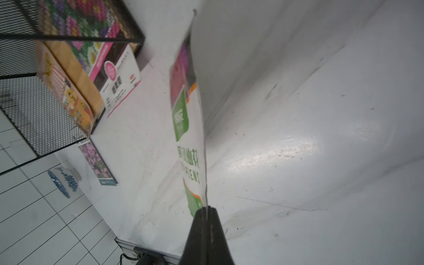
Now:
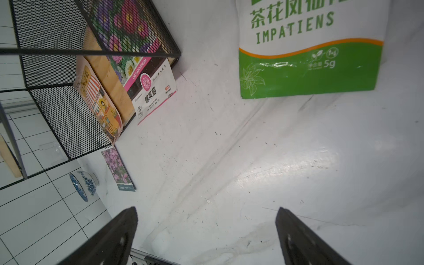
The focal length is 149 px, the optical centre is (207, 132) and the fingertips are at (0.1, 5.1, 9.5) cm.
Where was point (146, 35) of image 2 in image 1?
[104, 17]
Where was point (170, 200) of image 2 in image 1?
[151, 193]
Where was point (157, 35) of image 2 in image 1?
[116, 17]
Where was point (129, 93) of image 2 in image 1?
[96, 83]
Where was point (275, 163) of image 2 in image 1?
[245, 153]
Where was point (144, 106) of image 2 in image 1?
[112, 97]
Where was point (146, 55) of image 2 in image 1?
[107, 41]
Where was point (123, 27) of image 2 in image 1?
[78, 8]
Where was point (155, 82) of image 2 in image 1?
[120, 71]
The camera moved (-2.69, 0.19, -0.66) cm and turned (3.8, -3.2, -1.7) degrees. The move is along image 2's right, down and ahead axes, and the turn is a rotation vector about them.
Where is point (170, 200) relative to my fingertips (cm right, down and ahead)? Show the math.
Match in image 1: (151, 193)
Lens distortion: small
Corrected for the turn = (151, 193) rotated by (-3.8, 3.2, 1.7) degrees = (157, 202)
Disparity in x = 157 − 170 = -13 px
Pixels from centre = 157 − 207 = -50 px
Depth = (focal length × move right − pixels from centre × move ahead) ÷ disparity = (149 × (-2.69) − (-50) × (-0.66)) ÷ (-13) = (-400.81 − 33) ÷ (-13) = -433.81 ÷ (-13) = 33.4 cm
Right of the camera ≈ -8.3 cm
Down from the camera ≈ 14.2 cm
Offset = (right, down, depth) − fingertips = (-8.3, 14.2, 33.4) − (0.1, 5.1, 9.5) = (-8.4, 9.1, 23.9) cm
Would closing now pinch that exact spot? no
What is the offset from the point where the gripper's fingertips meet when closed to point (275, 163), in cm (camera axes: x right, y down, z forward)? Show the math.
Match in image 1: (245, 153)
Lens distortion: small
Corrected for the turn = (245, 153) rotated by (-3.8, 3.2, 1.7) degrees = (254, 165)
Disparity in x = 254 − 275 = -21 px
Pixels from centre = 254 − 207 = 47 px
Depth = (focal length × move right − pixels from centre × move ahead) ÷ disparity = (149 × (-2.69) − 47 × (-0.66)) ÷ (-21) = (-400.81 − (-31.02)) ÷ (-21) = -369.79 ÷ (-21) = 17.6 cm
Right of the camera ≈ 8.1 cm
Down from the camera ≈ 3.4 cm
Offset = (right, down, depth) − fingertips = (8.1, 3.4, 17.6) − (0.1, 5.1, 9.5) = (8.0, -1.7, 8.1) cm
Would closing now pinch that exact spot? no
